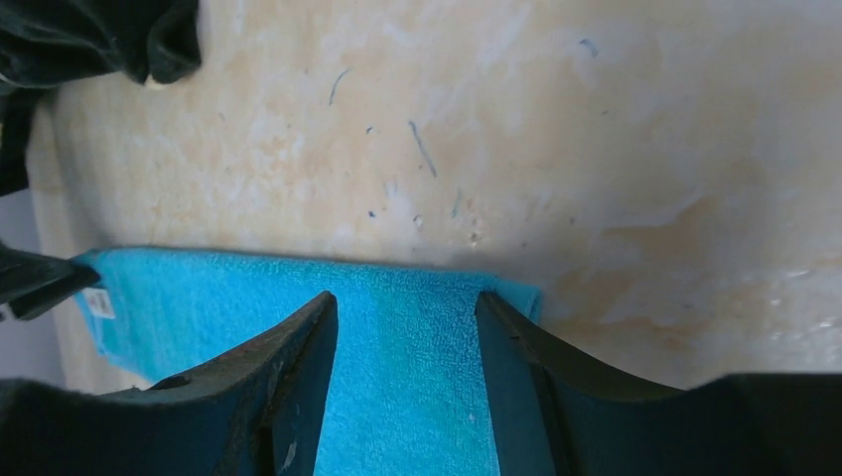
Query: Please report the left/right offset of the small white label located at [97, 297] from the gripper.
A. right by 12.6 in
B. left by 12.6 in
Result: B.
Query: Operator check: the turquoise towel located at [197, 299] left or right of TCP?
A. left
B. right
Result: A.
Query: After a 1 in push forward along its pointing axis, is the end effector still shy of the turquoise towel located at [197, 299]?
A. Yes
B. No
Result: A.
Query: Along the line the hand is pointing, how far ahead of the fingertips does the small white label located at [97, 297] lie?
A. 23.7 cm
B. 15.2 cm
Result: B.
